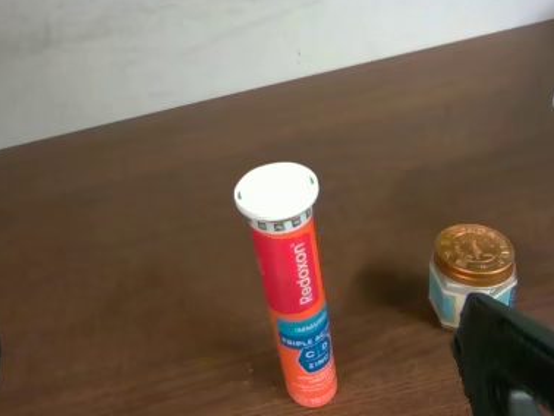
Q: How wide is the white cap, for grasping purposes?
A: Just about 32mm.
Q: Depth check: which is nearer the camera, the white cap or the small gold-lidded jar?
A: The white cap is in front.
Q: Could you tell me how far apart the white cap at column 277, row 189 and the small gold-lidded jar at column 472, row 267 really are?
A: Best guess: 127mm.
